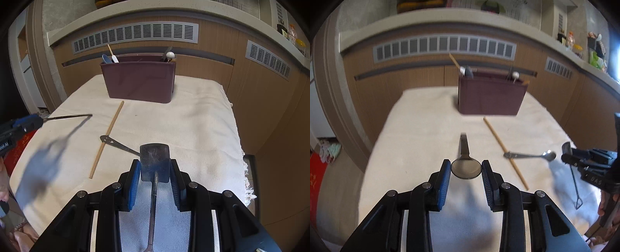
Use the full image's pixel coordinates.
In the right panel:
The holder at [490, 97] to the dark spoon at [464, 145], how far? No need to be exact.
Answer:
15 centimeters.
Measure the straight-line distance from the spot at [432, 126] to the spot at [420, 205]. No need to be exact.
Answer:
23 centimeters.
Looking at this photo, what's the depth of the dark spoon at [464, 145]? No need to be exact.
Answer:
21 centimeters.
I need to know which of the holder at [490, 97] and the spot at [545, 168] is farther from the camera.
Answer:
The holder at [490, 97].
